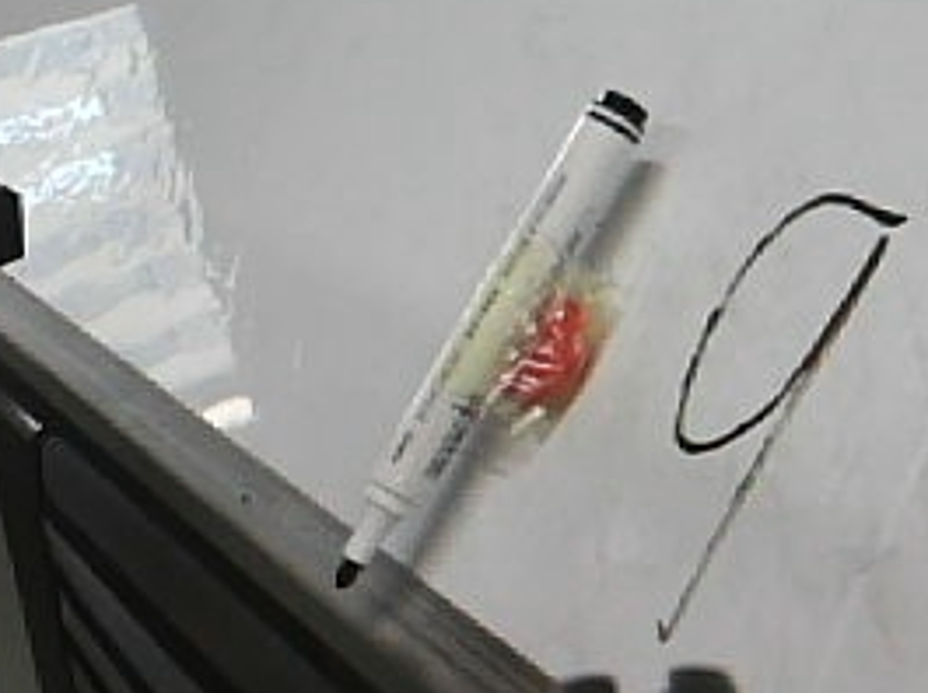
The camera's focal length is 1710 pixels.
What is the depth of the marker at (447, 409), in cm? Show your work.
Physical span ~ 13.8 cm
Edge pixels: (340, 587), (633, 102)
Apparent span = sqrt((633 - 340)**2 + (587 - 102)**2) = 567 px
Depth = focal length * physical span / apparent span = 1710 * 13.8 / 567 = 41.6 cm
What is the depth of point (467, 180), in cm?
48.9
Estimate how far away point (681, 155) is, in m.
0.432
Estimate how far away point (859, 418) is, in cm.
35.6
